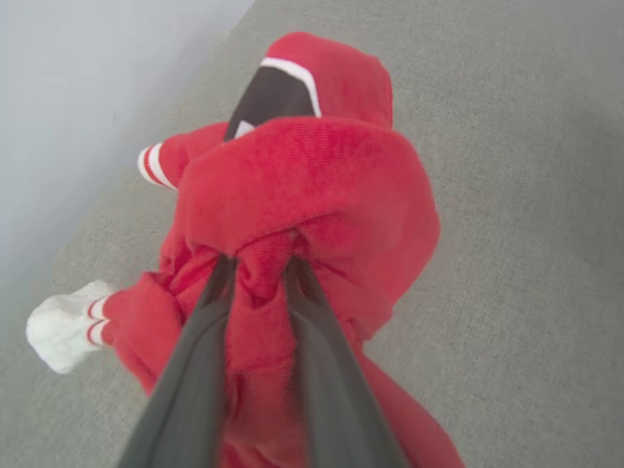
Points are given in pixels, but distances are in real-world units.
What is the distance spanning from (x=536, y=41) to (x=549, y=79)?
0.063m

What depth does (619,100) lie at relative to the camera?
35.2cm

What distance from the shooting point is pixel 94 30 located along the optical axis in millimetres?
359

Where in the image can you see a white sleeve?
(64, 332)

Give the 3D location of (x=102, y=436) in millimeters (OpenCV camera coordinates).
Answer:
(-144, 140, 220)

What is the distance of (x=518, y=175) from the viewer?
0.309 metres

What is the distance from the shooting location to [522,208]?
295mm

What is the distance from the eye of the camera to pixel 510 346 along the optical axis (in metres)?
0.248

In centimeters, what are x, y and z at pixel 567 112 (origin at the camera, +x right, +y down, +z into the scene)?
(24.2, -11.7, 34.3)

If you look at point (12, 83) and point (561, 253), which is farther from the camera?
point (12, 83)

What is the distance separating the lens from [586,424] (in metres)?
0.234

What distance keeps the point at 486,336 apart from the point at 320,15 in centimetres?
41.3

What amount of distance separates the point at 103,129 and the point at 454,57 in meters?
0.436

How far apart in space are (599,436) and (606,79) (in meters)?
0.338

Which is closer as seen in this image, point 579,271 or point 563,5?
point 579,271

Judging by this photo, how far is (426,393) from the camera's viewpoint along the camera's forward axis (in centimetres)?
23.3

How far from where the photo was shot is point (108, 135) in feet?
1.445

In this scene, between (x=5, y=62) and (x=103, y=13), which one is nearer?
(x=5, y=62)
